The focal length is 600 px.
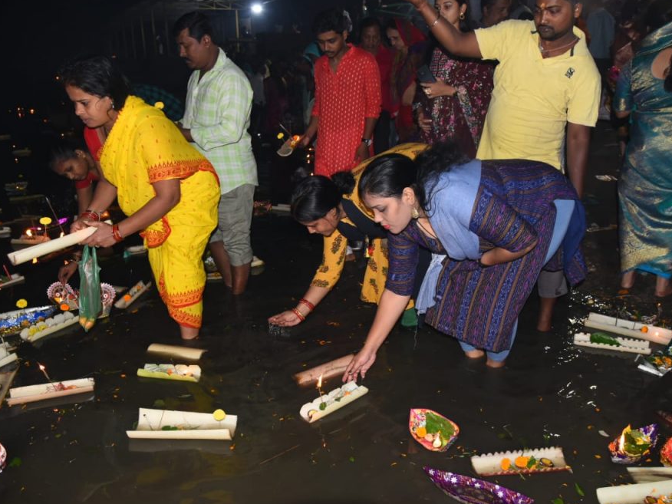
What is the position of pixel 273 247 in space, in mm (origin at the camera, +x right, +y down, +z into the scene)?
(-568, -41, 5463)

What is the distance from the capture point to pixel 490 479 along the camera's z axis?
2585mm

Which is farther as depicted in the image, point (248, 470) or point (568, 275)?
point (568, 275)

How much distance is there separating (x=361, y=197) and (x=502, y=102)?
58.0 inches

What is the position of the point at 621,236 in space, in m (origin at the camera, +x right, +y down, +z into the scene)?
(2.05, -0.11, 4.27)

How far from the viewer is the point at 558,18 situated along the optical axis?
3.30m

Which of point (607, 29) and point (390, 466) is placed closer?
point (390, 466)

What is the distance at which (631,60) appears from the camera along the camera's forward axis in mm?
3893

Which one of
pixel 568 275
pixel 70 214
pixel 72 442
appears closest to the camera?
pixel 72 442

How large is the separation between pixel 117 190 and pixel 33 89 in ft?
47.5

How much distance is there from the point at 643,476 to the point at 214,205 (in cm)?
271

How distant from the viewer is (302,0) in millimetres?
14833

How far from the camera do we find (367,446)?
282 centimetres

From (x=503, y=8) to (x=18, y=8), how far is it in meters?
16.2

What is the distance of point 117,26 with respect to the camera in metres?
17.2

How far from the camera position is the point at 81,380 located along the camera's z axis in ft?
10.8

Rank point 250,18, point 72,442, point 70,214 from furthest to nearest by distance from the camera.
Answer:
point 250,18
point 70,214
point 72,442

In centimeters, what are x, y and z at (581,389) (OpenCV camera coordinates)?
(131, 73, 317)

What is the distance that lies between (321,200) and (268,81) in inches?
286

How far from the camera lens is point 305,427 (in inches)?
117

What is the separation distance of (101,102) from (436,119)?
2.19 meters

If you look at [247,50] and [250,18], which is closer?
[247,50]

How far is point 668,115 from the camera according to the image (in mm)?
3801
